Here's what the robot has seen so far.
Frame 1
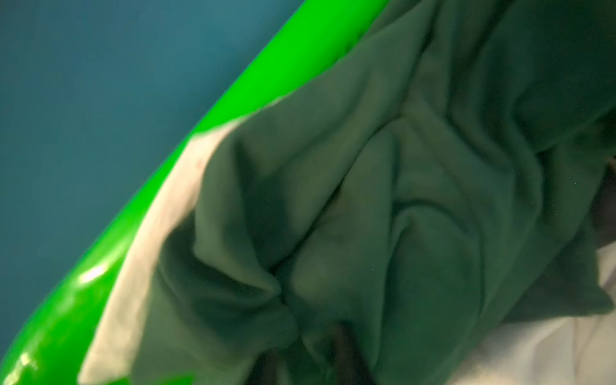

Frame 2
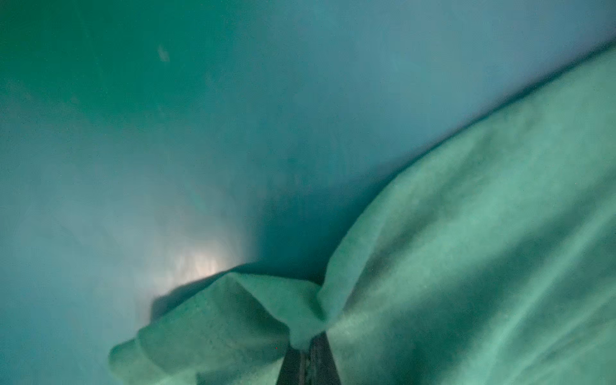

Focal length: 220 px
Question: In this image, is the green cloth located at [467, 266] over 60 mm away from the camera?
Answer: Yes.

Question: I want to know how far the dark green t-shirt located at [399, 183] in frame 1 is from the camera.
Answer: 102 mm.

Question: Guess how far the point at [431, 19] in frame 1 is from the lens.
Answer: 100 mm.

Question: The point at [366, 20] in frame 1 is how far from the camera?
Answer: 104 mm.

